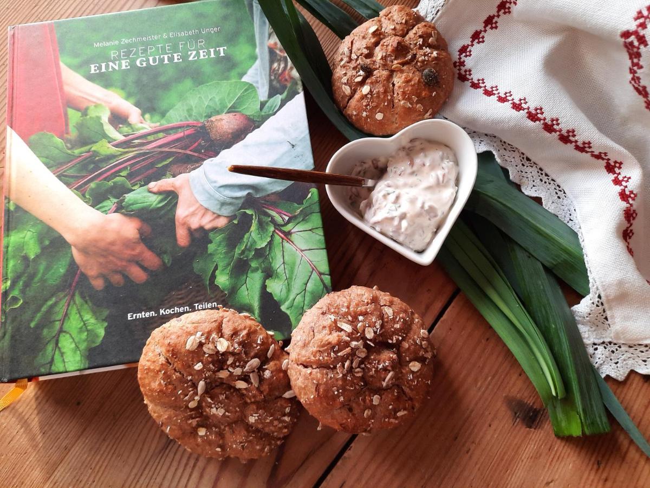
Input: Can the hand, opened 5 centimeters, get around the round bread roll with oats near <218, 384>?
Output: no
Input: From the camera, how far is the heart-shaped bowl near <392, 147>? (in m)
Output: About 0.414 meters from the camera.
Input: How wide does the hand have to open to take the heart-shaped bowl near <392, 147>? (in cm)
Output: About 9.7 centimeters.
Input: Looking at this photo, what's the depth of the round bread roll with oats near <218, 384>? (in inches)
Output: 15.1 inches from the camera.
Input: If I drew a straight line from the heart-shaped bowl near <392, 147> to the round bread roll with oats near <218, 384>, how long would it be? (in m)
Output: Close to 0.185 meters.
